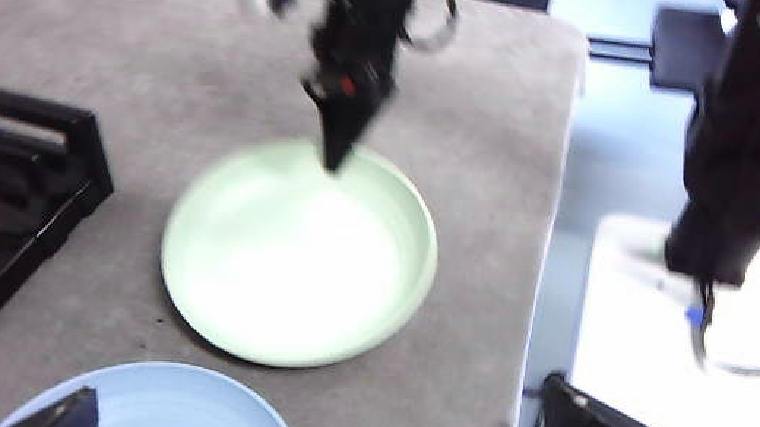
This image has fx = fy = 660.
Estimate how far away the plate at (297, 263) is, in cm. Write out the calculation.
Physical span ≈ 21.1 cm
Opposite edges: (161, 253), (436, 253)
Apparent span = 436 - 161 = 275 px
Depth = focal length · physical span / apparent span = 660 · 21.1 / 275 = 50.6 cm
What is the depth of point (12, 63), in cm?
72.1
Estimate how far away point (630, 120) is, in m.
2.035
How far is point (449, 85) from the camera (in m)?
0.714
